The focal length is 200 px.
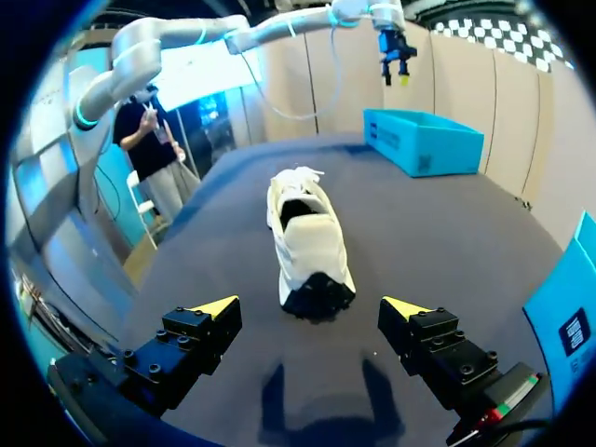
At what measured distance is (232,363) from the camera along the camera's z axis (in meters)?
0.17

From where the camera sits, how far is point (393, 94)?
142.6 cm

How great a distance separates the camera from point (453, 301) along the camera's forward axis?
194mm

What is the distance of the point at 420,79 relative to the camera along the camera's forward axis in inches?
53.67

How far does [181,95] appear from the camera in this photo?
1148 mm

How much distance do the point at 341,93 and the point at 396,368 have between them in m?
1.98

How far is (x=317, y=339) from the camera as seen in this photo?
0.19m

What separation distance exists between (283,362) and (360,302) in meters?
0.12

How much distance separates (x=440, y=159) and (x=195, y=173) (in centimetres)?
193.2

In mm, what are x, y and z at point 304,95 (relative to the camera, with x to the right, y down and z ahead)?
(-71, -1292, 1579)

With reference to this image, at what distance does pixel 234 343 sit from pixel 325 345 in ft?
0.35

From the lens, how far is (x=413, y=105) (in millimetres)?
1544

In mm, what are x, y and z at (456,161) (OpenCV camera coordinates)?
(424, -197, 432)

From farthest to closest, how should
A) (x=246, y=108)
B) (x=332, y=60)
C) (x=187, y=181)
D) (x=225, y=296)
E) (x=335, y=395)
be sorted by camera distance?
(x=246, y=108)
(x=332, y=60)
(x=187, y=181)
(x=225, y=296)
(x=335, y=395)

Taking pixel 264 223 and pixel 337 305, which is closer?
pixel 337 305

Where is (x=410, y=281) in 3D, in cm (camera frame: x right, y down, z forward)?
(13.2, 7.0, 23.2)

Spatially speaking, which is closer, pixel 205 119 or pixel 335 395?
pixel 335 395

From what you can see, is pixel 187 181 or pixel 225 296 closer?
pixel 225 296

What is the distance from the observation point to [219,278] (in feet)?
0.90

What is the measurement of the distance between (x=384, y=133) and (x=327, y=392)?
0.65 m

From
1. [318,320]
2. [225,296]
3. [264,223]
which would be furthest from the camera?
[264,223]

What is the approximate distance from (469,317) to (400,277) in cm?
11.7

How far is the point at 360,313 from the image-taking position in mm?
211
